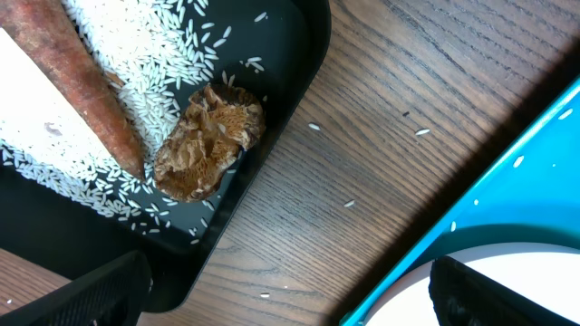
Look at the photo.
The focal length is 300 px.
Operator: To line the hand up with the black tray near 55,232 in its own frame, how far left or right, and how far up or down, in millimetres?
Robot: 139 millimetres to the left / 41 millimetres down.
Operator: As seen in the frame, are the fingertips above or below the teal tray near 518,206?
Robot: Below.
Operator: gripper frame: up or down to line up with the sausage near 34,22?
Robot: Up.
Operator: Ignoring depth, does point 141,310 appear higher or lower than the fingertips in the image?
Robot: Lower.
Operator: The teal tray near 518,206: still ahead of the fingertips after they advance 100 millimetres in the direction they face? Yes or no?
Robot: No.
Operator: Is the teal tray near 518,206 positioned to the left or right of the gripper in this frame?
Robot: Right.
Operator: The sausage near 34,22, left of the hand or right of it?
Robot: Left.
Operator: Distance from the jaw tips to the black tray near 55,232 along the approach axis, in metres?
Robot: 0.07 metres.
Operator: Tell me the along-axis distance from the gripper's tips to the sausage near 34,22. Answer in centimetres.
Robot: 7 centimetres.
